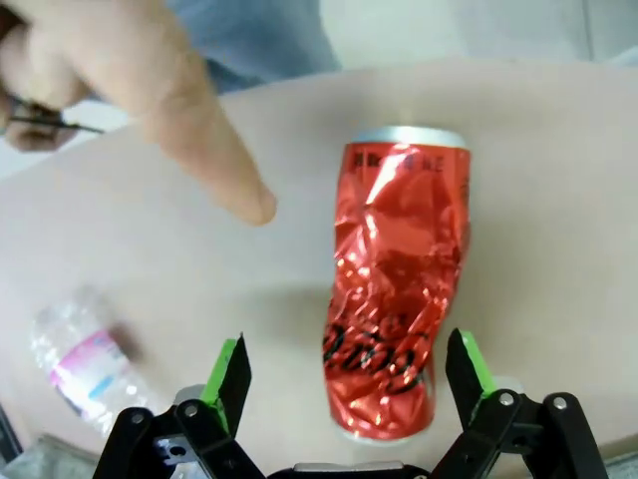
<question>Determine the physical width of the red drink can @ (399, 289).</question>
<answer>My estimate is 4.7 cm.</answer>
